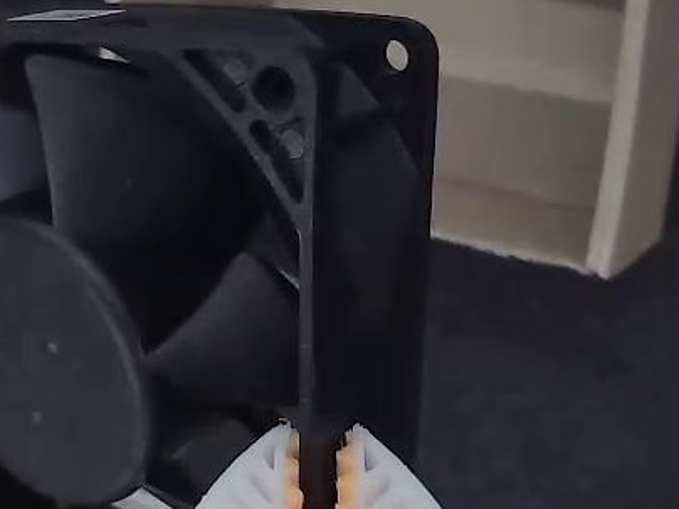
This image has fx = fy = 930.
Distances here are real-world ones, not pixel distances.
From point 471,52 to point 674,20 it is 9.1 cm.
The estimated depth of point 595,152 from the camera is 31.0 cm.
The range from the camera to point 442,163 is 33.8 cm.
The distance from the camera to point 674,20 comes out to 25.3 cm.
Relative to the camera, point 646,430 sits at a depth of 31.5 cm.
With point 568,251 set to zero depth, point 471,52 sits at 7.0 cm.
The depth at point 553,284 is 32.7 cm.
